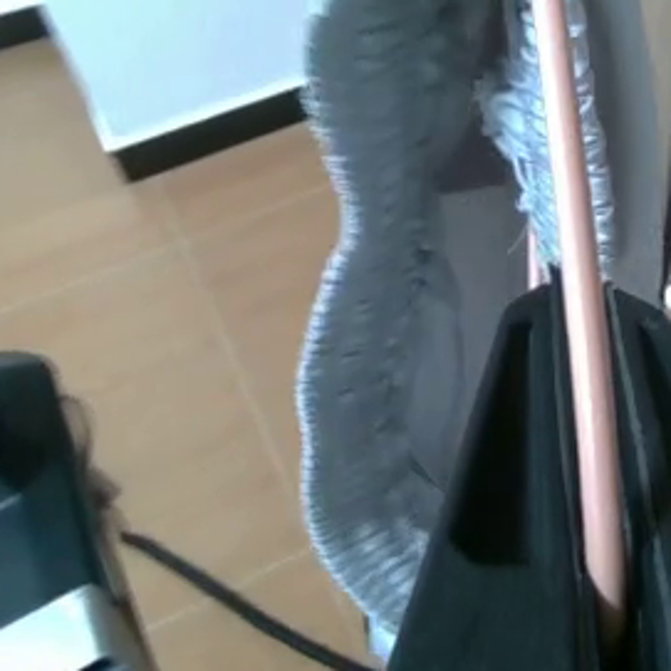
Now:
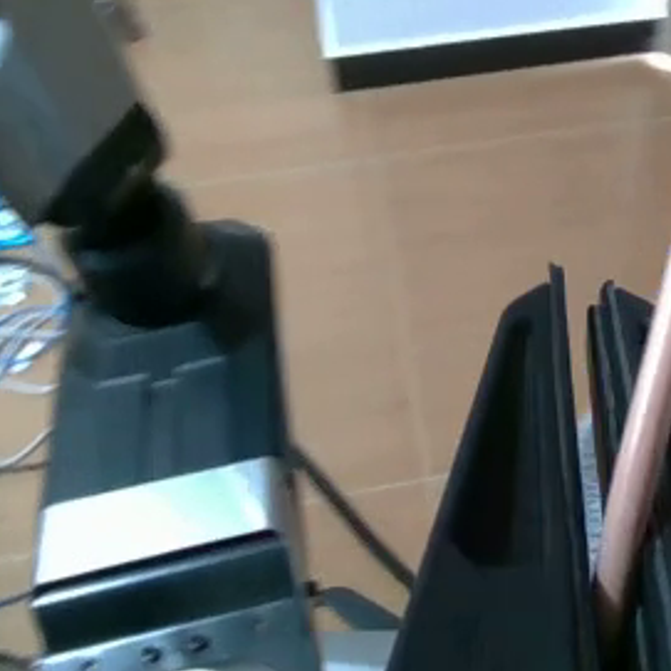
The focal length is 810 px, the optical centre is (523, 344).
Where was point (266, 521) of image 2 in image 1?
[99, 650]
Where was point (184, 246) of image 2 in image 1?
out of view
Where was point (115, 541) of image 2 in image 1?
out of view
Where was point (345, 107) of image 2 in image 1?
[140, 197]
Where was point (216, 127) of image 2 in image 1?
[4, 249]
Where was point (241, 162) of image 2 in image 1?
[40, 279]
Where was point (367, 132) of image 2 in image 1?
[168, 217]
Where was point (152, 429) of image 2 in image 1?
out of view
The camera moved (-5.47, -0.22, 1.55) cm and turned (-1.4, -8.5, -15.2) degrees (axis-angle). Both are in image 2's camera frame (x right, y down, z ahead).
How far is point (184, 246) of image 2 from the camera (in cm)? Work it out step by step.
Same point in image 1: out of view, so can't triangulate
Estimated depth ≈ 52.9 cm
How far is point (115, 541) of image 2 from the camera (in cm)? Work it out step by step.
Same point in image 1: out of view, so can't triangulate
Estimated depth ≈ 46.1 cm
